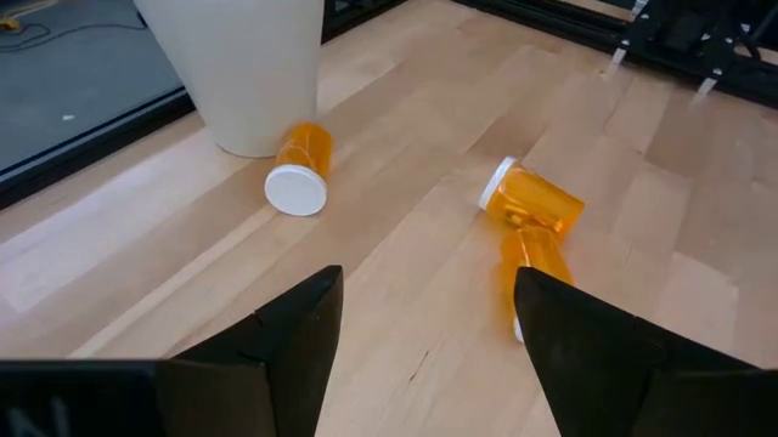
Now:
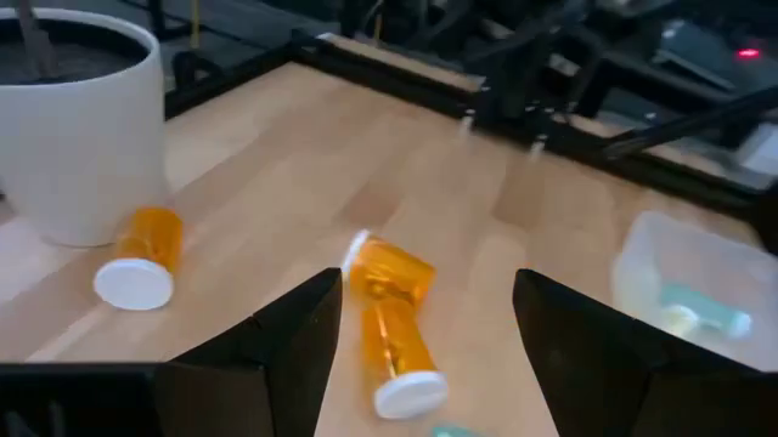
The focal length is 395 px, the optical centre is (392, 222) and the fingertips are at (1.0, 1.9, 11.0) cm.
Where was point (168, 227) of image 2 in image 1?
[321, 143]
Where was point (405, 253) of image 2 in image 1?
[550, 184]
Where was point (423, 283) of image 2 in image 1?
[568, 217]
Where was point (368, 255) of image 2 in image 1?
[510, 184]
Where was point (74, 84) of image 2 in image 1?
out of view
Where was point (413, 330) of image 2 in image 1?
[558, 260]
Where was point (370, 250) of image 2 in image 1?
[512, 179]
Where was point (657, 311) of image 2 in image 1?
out of view
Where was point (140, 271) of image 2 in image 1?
[303, 177]
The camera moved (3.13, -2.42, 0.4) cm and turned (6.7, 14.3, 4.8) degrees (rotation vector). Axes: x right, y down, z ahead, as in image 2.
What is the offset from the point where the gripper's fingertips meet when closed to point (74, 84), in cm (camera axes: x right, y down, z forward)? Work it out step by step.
In image 1: out of view, so can't triangulate
Depth by eye: about 22.0 cm
Right of the camera: about -18.0 cm
Down from the camera: about -7.9 cm
From the fingertips = (right, down, depth) - fingertips = (-18.0, -7.9, 22.0) - (1.0, 1.9, 11.0) = (-19.0, -9.8, 11.0) cm
Would closing now pinch that exact spot? no
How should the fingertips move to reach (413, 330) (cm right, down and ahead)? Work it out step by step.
In image 1: (558, 260)
Lens distortion: small
With the camera's turn undone = (558, 260) rotated by (-6.7, -14.3, -4.8) degrees = (457, 294)
Shift in x = 457 - 413 = 44 px
Pixels from centre = 457 - 392 = 65 px
Depth = (focal length * move right - pixels from centre * move ahead) / shift = (395 * 3.13 - 65 * 0.4) / 44 = (1236.35 - 26) / 44 = 1210.35 / 44 = 27.5 cm
Right of the camera = (x - centre x) * depth / focal length = (413 - 392) * 27.5 / 395 = 1.5 cm
Down from the camera = (y - centre y) * depth / focal length = (330 - 222) * 27.5 / 395 = 7.5 cm
From the fingertips = (right, down, depth) - fingertips = (1.5, 7.5, 27.5) - (1.0, 1.9, 11.0) = (0.5, 5.6, 16.5) cm
Would closing now pinch that exact spot? no
